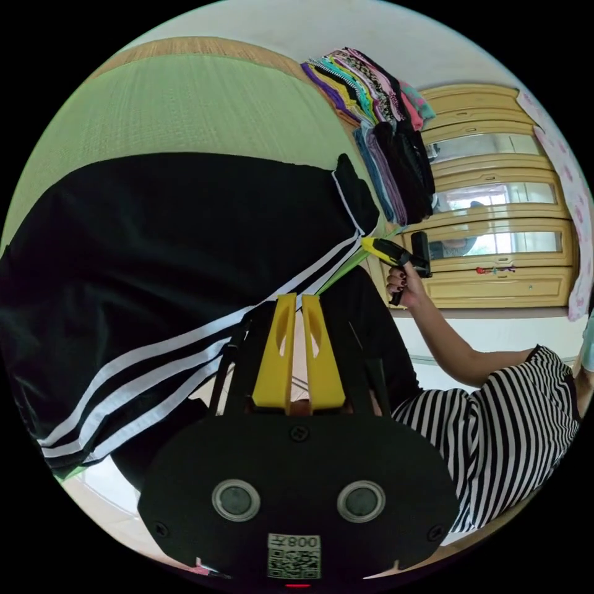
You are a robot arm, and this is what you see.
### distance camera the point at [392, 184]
approx. 23.2in

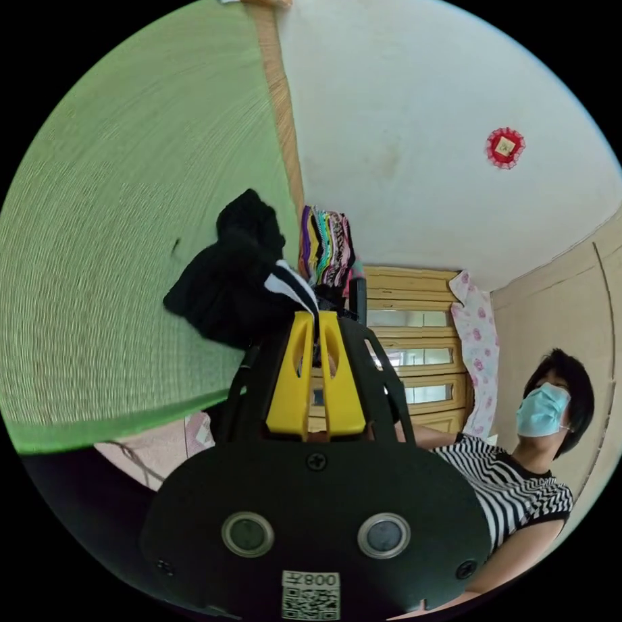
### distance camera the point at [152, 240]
approx. 7.1in

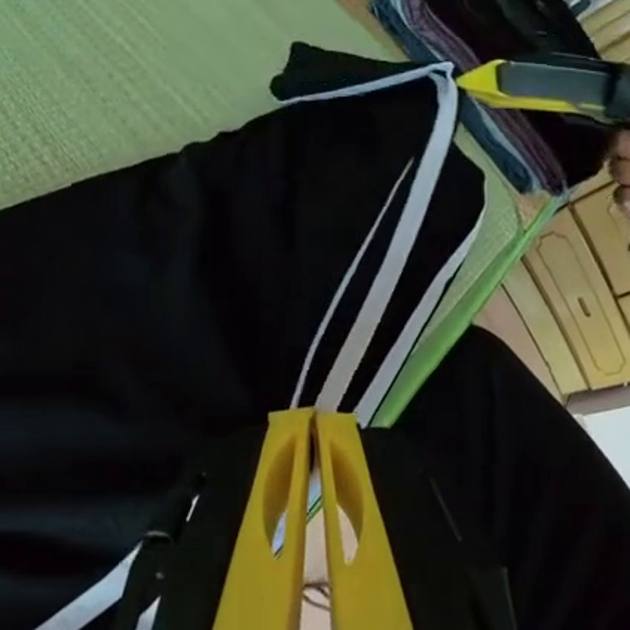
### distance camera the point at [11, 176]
approx. 10.6in

